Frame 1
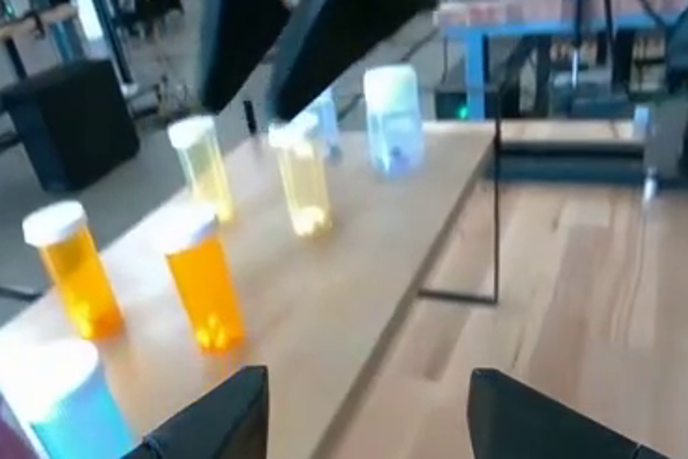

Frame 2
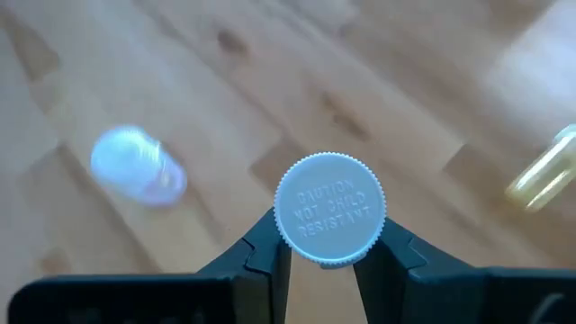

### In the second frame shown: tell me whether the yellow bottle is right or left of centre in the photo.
Right

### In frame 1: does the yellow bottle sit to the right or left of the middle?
Left

